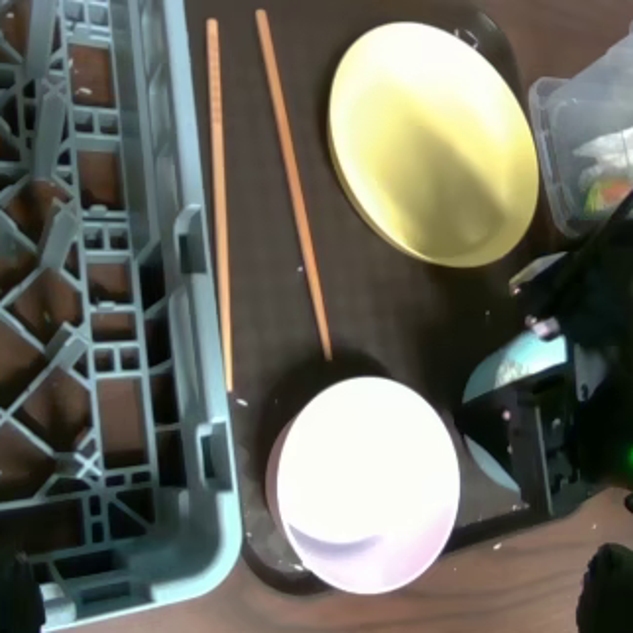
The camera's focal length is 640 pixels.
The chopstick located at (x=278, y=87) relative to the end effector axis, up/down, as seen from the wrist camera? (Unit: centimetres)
Up 4.5 cm
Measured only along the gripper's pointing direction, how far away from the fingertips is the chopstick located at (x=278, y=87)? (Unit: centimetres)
38.7 cm
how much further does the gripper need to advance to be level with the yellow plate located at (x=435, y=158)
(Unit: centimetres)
42.0 cm
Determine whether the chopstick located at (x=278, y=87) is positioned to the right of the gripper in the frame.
No
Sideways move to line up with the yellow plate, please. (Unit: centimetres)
Right 9.9 cm
